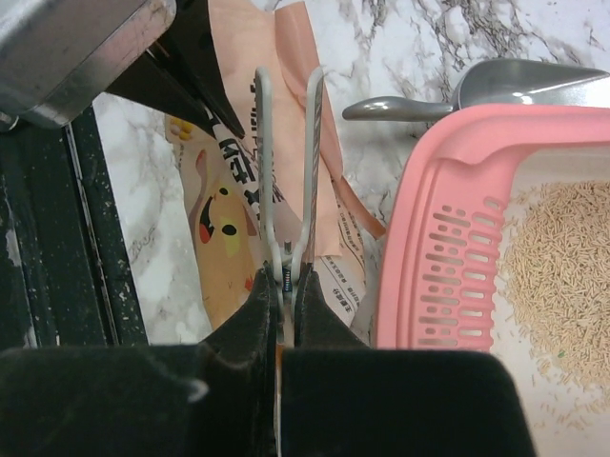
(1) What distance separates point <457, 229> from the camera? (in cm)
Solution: Approximately 24.0 cm
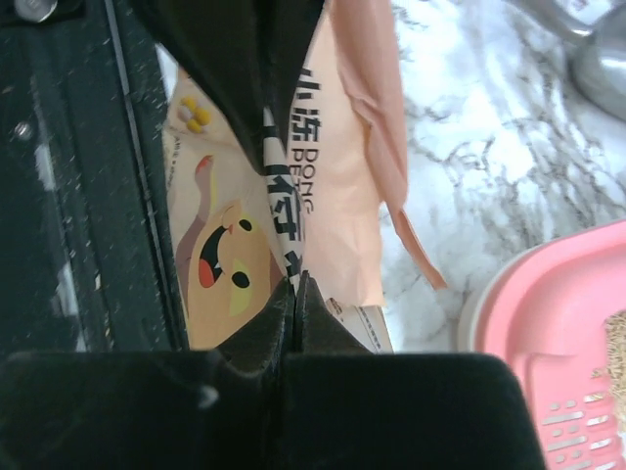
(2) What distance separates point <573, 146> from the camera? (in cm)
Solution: Approximately 31.1 cm
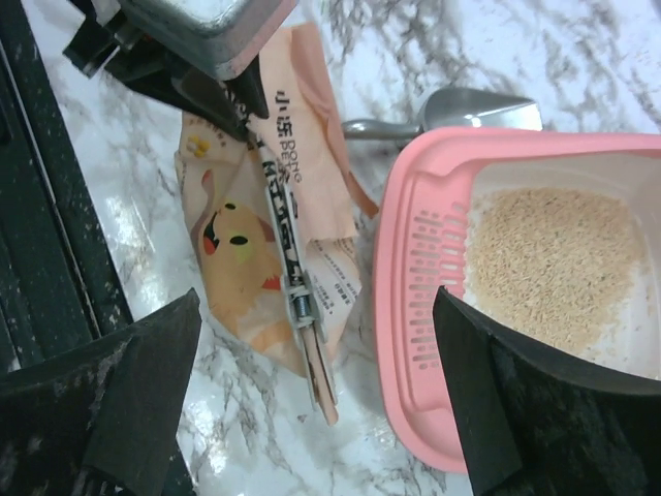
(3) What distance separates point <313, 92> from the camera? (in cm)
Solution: Approximately 30.2 cm
